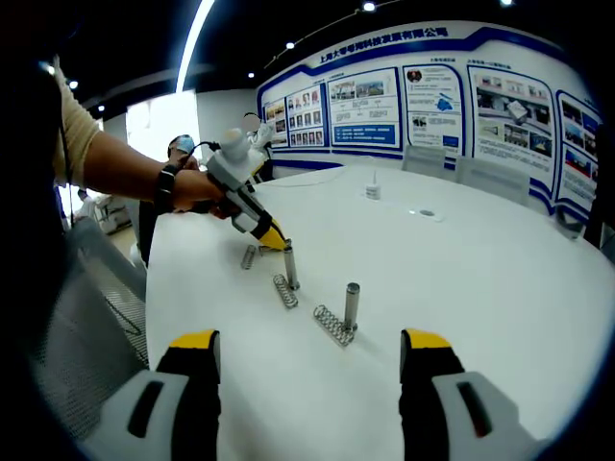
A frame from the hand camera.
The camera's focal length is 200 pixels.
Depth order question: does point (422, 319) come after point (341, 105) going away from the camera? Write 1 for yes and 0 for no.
0
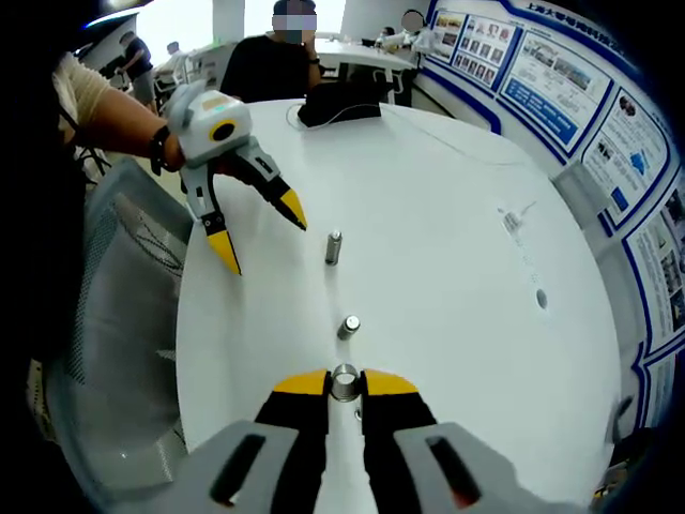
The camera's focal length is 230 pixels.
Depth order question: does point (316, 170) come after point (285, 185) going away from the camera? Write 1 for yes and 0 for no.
1
